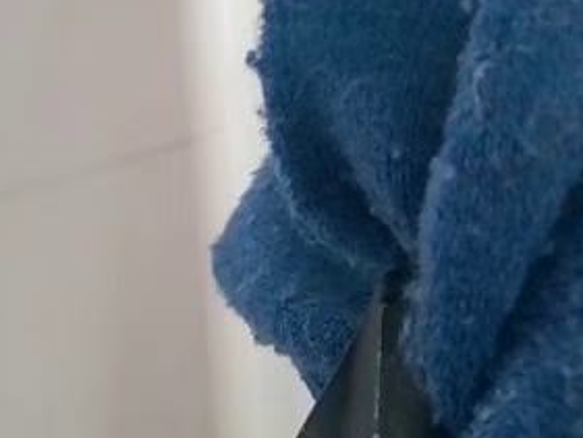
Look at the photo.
Looking through the camera, the point at column 399, row 152 is about 7.7 centimeters away.
Between the point at column 341, row 227 and the point at column 442, row 378, the one that comes first in depth is the point at column 442, row 378.
The distance between the lens and the point at column 550, row 144 is 6.0 centimeters.
Looking through the camera, the point at column 550, row 256 is about 6.3 centimeters away.
As far as I can tell, the point at column 480, row 108 is 6.0 centimeters from the camera.
The distance between the lens and the point at column 287, row 353 is 9.7 centimeters.
